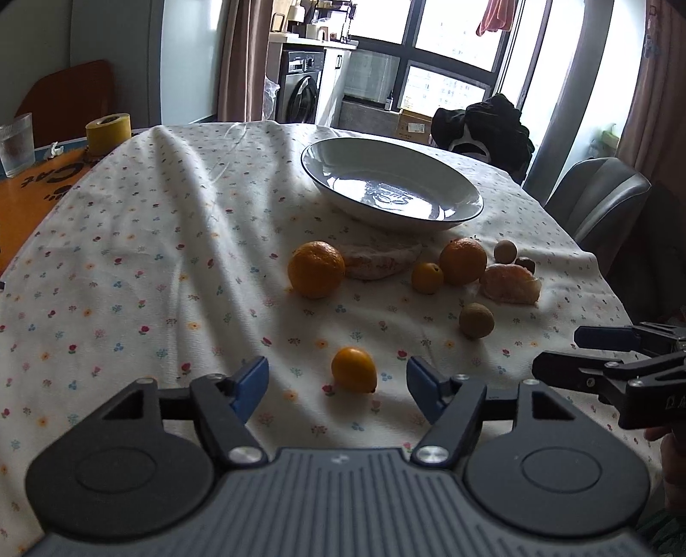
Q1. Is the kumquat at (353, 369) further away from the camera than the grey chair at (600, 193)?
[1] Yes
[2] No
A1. 2

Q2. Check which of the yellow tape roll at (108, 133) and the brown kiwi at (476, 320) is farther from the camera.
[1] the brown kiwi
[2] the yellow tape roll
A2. 2

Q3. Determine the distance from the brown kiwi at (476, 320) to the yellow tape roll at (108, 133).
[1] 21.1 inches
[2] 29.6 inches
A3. 1

